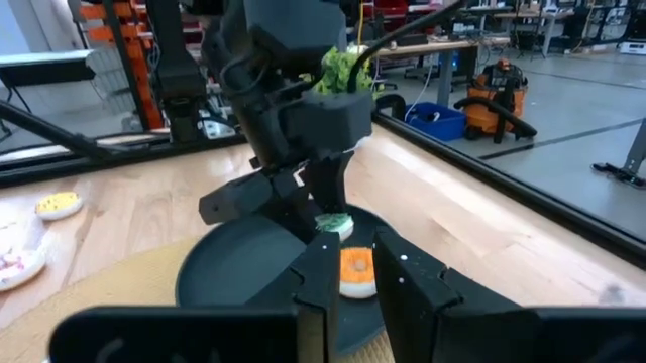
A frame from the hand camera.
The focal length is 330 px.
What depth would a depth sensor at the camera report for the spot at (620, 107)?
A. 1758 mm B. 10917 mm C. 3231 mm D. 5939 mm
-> C
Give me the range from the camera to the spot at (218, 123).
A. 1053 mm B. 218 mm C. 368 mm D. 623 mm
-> D
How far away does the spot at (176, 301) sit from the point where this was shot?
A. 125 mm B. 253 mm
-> B
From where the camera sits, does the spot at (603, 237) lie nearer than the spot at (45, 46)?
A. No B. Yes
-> B
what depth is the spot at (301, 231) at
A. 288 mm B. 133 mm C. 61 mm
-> A
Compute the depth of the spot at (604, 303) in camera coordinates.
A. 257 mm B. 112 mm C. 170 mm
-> A
